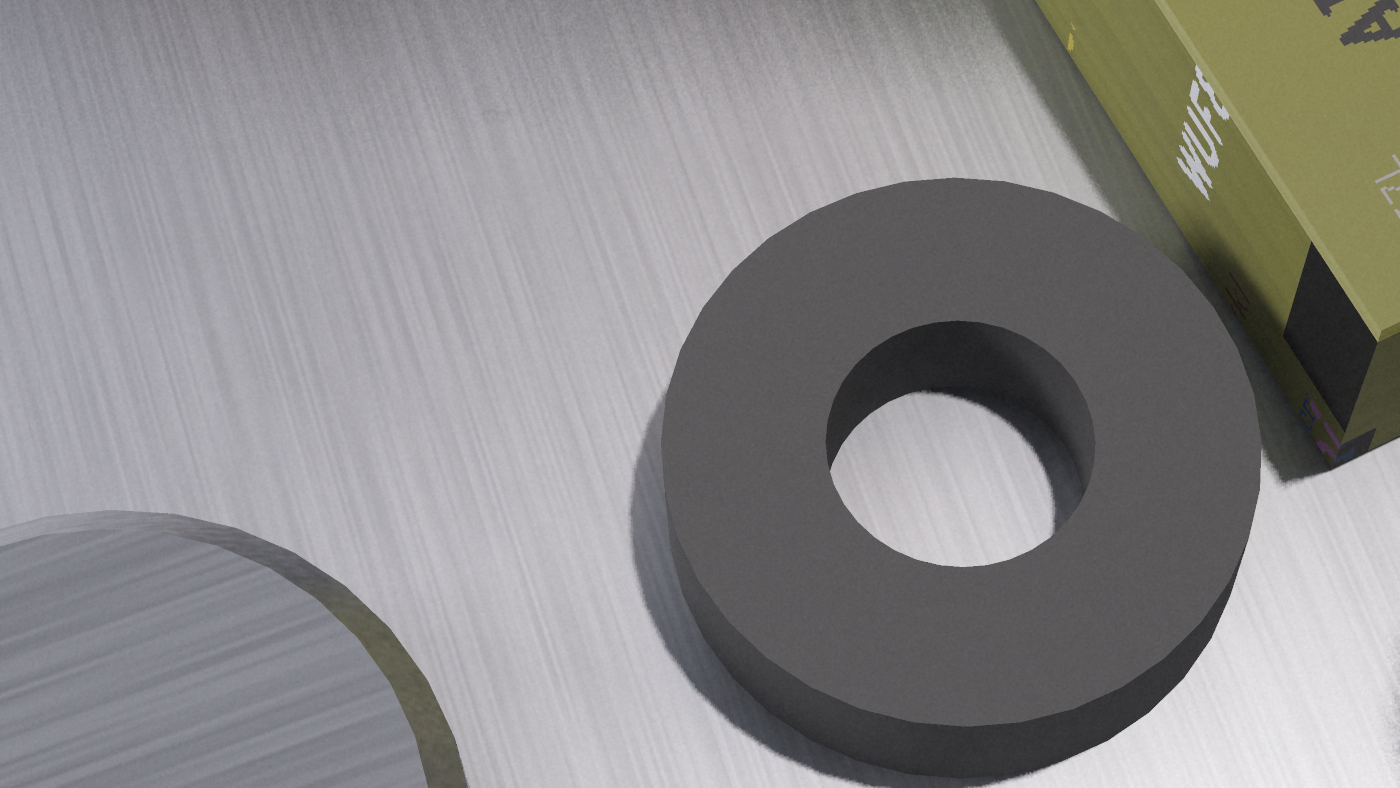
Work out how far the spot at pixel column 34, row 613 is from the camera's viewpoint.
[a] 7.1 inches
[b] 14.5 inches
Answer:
[b]
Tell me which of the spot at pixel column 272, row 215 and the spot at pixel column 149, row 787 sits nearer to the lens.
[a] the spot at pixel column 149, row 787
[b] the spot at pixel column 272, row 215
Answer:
[a]
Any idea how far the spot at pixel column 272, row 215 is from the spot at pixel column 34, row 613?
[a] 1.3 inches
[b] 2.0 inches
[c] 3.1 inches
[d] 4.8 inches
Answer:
[c]
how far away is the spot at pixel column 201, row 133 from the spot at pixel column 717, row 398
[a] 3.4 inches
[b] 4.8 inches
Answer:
[a]
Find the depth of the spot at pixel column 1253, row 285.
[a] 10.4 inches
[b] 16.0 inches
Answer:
[b]
